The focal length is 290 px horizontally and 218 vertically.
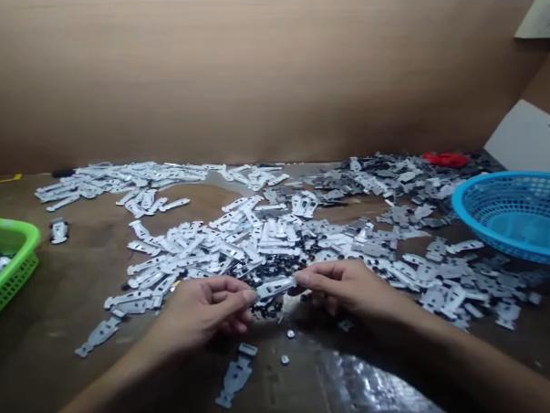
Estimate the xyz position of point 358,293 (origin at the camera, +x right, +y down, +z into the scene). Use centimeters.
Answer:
(8.6, 11.5, 32.2)

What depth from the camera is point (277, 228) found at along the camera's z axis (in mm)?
511

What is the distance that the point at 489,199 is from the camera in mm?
542

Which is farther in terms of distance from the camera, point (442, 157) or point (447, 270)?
point (442, 157)

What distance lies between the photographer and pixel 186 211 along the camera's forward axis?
1.828 feet

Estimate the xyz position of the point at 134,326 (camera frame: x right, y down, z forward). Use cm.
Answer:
(-17.5, 19.3, 38.9)

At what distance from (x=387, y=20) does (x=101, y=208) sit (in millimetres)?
714

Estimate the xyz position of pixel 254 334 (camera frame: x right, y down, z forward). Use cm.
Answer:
(-2.5, 20.2, 38.7)

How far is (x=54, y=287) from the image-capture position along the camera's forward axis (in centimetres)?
43.4

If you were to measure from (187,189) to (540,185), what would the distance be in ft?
2.171

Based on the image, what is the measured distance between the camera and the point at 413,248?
0.489 meters

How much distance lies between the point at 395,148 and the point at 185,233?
538 mm

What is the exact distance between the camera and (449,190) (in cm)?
57.4

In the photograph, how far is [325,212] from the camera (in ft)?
1.799

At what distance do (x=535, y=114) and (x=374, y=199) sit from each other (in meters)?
0.393

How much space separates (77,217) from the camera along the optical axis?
1.802 ft

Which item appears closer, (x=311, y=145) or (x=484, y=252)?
(x=484, y=252)

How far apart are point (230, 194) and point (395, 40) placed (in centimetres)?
50.8

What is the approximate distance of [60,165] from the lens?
2.099 ft

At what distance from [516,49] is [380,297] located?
0.644 m

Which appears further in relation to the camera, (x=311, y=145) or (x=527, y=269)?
(x=311, y=145)
